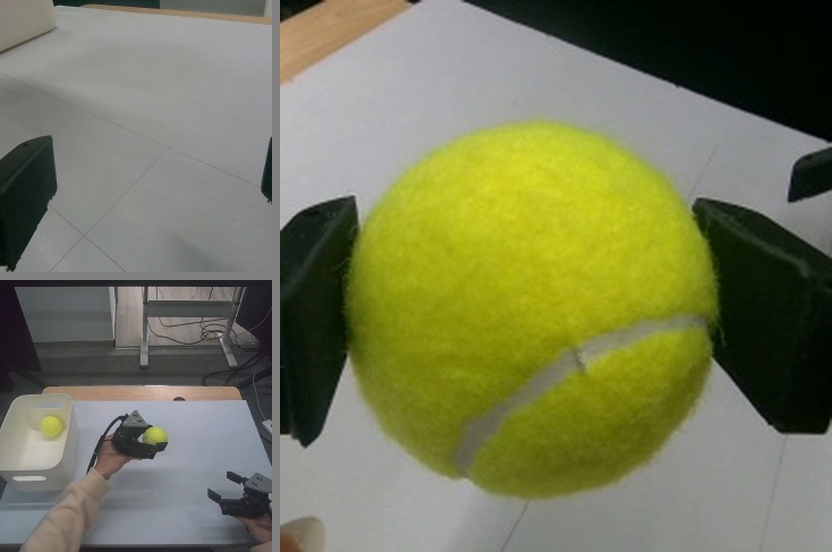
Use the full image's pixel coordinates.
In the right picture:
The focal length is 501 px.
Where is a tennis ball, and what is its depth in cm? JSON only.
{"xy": [527, 304], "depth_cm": 5.8}
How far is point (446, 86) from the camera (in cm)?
39.8
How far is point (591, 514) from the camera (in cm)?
21.0
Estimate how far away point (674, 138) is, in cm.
38.4
